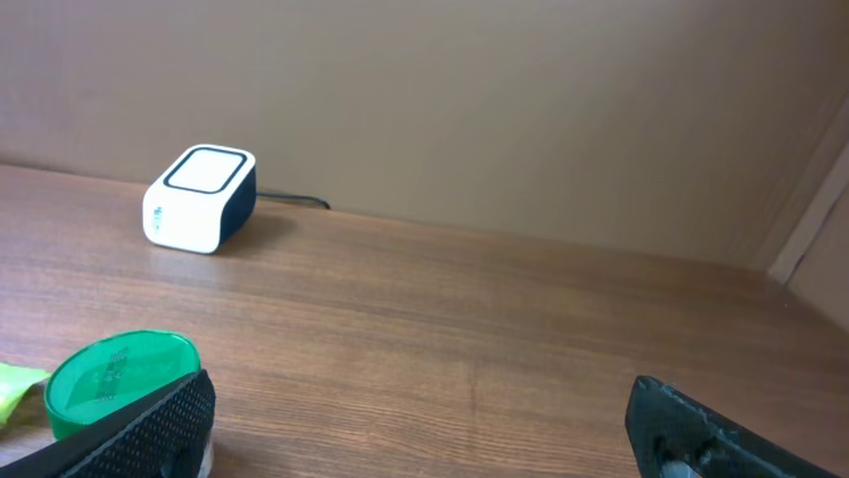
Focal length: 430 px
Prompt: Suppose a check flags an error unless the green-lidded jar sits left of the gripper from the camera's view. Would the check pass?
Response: yes

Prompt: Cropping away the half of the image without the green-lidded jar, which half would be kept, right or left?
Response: left

